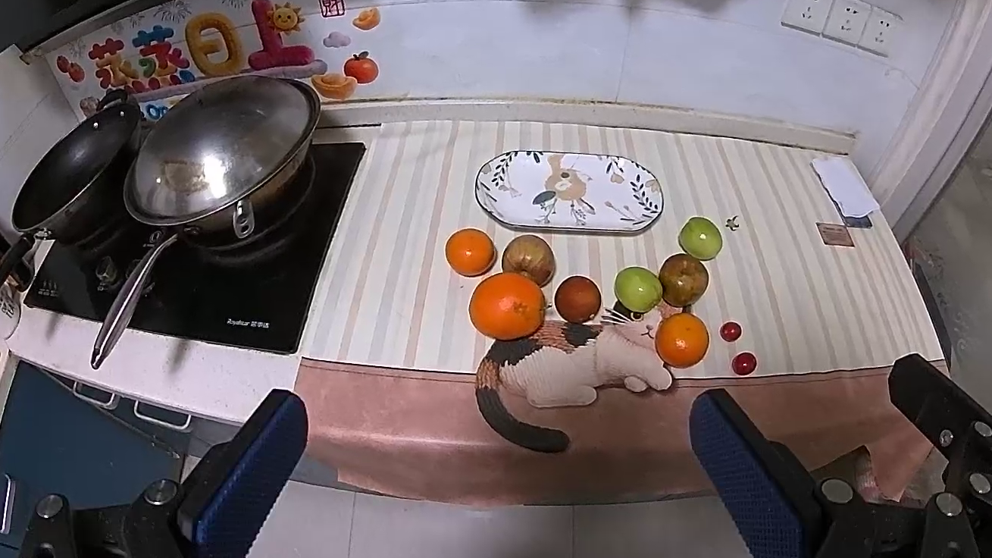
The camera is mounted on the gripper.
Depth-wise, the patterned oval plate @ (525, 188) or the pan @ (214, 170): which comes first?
The pan.
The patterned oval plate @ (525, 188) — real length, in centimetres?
28.1 centimetres.
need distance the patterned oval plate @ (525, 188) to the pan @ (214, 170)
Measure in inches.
17.5 inches.
